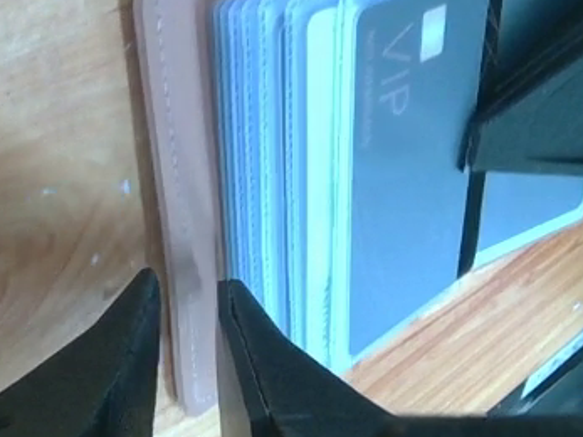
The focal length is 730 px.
what's the gap in depth from the spot at column 14, row 316 to the spot at column 464, row 163
A) 30 mm B) 58 mm
Answer:
B) 58 mm
Distance to the spot at column 511, row 256 exceeds distance to the spot at column 57, row 113 by how much?
A) 130 mm B) 249 mm C) 68 mm
Answer:
A) 130 mm
What's the z-distance of the spot at column 220, row 402 from the camera?
A) 346 mm B) 733 mm C) 1557 mm D) 163 mm
Answer:
D) 163 mm
Calculate the distance from the spot at column 14, row 316 to the spot at column 511, row 256.
A) 257 mm B) 379 mm C) 175 mm D) 118 mm
Answer:
C) 175 mm
Depth of the spot at column 519, row 305 from the viewer?
A) 406 mm B) 275 mm
Answer:
B) 275 mm
What's the distance to the spot at column 345, row 9 from the camera position?
A) 297 mm B) 67 mm C) 142 mm
Answer:
C) 142 mm
